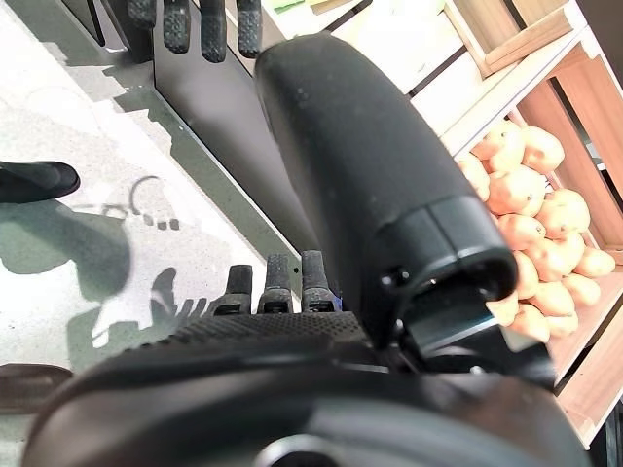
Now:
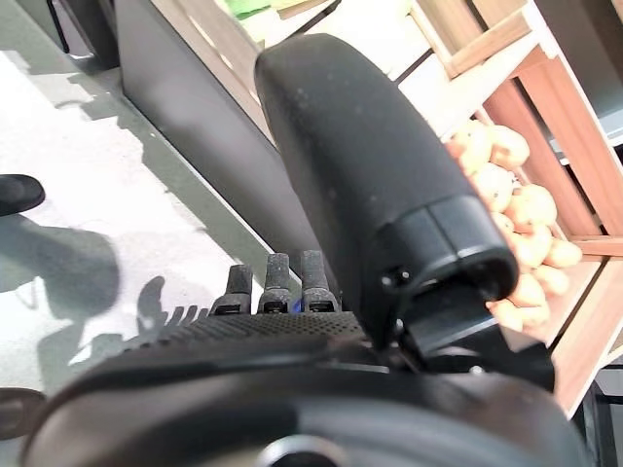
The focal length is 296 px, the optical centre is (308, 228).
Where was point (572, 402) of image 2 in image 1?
[600, 417]
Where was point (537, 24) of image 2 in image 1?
[579, 23]
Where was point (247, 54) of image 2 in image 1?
hidden
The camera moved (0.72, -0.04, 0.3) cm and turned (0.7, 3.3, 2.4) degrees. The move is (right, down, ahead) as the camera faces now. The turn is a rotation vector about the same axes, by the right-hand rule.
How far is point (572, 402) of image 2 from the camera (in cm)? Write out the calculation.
Same point in image 1: (600, 417)
Lens distortion: small
With the camera's turn undone = (600, 417) rotated by (-0.7, -3.3, -2.4) degrees = (577, 400)
Disparity in x = 577 - 572 = 5 px, too small to triangulate
Depth by eye ≈ 28.2 cm
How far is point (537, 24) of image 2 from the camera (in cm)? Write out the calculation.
Same point in image 1: (579, 23)
Lens distortion: small
With the camera's turn undone = (579, 23) rotated by (-0.7, -3.3, -2.4) degrees = (539, 28)
Disparity in y = 28 - 24 = 4 px, too small to triangulate
Depth by eye ≈ 31.9 cm
